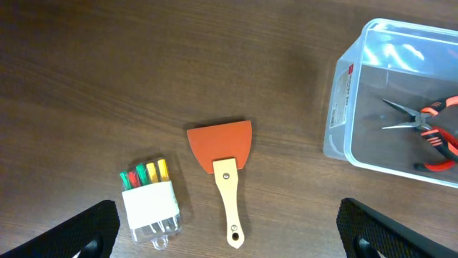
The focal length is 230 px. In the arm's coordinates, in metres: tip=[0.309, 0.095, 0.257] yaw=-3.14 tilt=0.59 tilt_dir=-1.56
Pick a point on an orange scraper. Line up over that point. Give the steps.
Orange scraper: at (220, 142)
Going straight down, the gripper lands at: (230, 175)
Gap right in the image ≈ -0.016 m
Gap up in the image ≈ 0.048 m
Image right, in the arm's axes = (cos(yaw), sin(yaw)) = (cos(-3.14), sin(-3.14)) = (-1.000, -0.002)
Image up, in the arm's axes = (-sin(yaw), cos(yaw)) = (0.002, -1.000)
Move = gap right · image right + gap up · image up = -0.016 · (-1.000, -0.002) + 0.048 · (0.002, -1.000) = (0.016, -0.048) m
Target = tip + move = (0.309, 0.095) + (0.016, -0.048) = (0.325, 0.047) m
Distance to move = √(0.016² + (-0.048)²) = 0.051 m
Lined up to begin with (within 0.02 m)? 0.051 ≥ 0.02, so no
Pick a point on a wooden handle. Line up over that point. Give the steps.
Wooden handle: at (225, 167)
Going straight down, the gripper lands at: (230, 175)
Gap right in the image ≈ -0.008 m
Gap up in the image ≈ 0.012 m
Image right, in the arm's axes = (cos(yaw), sin(yaw)) = (cos(-3.14), sin(-3.14)) = (-1.000, -0.002)
Image up, in the arm's axes = (-sin(yaw), cos(yaw)) = (0.002, -1.000)
Move = gap right · image right + gap up · image up = -0.008 · (-1.000, -0.002) + 0.012 · (0.002, -1.000) = (0.008, -0.012) m
Target = tip + move = (0.309, 0.095) + (0.008, -0.012) = (0.317, 0.083) m
Distance to move = √(0.008² + (-0.012)²) = 0.014 m
Lined up to begin with (within 0.02 m)? 0.014 < 0.02, so yes
